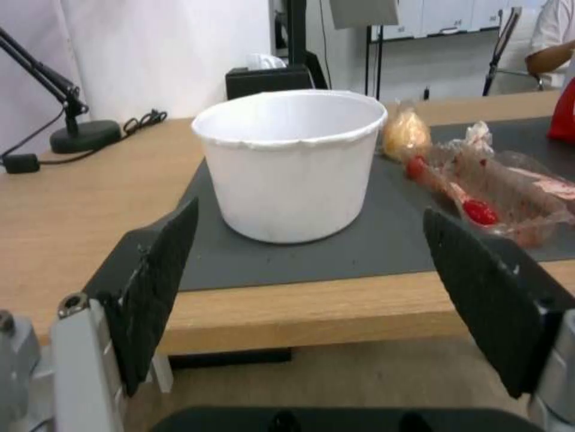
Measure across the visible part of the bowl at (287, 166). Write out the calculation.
Real size ≈ 18.3 cm
Edges: (209, 171), (372, 162)
Apparent size = √((372 - 209)² + (171 - 162)²) = 163 px
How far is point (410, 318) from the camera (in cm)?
25.0
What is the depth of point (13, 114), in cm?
79.7
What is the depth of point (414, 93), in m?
3.025
